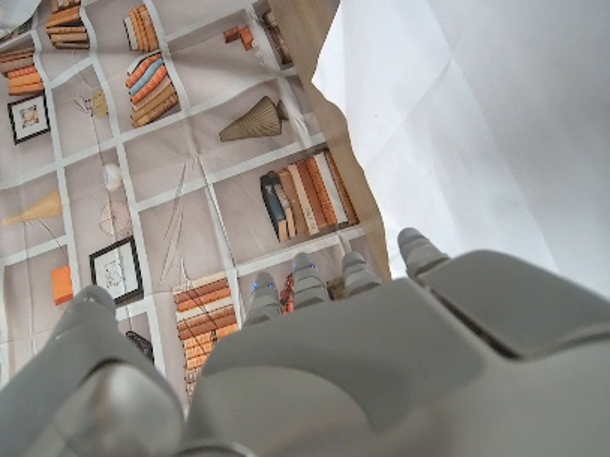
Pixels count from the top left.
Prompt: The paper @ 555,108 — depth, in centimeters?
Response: The paper @ 555,108 appears at a camera distance of 16.9 centimeters.

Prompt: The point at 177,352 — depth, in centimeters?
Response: The point at 177,352 appears at a camera distance of 53.9 centimeters.

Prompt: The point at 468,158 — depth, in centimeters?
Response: The point at 468,158 appears at a camera distance of 24.0 centimeters.

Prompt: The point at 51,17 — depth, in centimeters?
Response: The point at 51,17 appears at a camera distance of 71.3 centimeters.

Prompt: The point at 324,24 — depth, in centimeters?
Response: The point at 324,24 appears at a camera distance of 40.6 centimeters.

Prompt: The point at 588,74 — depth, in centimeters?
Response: The point at 588,74 appears at a camera distance of 15.1 centimeters.

